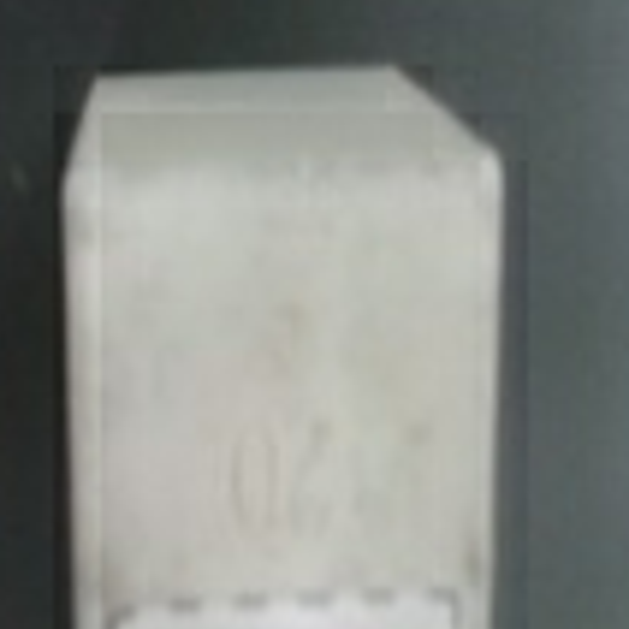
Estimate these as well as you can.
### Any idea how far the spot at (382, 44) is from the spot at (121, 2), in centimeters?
About 2.7 centimeters, straight-line.

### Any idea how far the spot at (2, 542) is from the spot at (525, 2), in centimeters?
About 6.3 centimeters, straight-line.

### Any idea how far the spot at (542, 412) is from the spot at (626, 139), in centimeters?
About 1.8 centimeters, straight-line.

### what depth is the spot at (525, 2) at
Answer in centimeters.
The camera is 9.8 centimeters from the spot at (525, 2).

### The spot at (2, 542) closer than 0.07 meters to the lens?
No.

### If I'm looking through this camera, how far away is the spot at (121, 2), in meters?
0.091 meters.

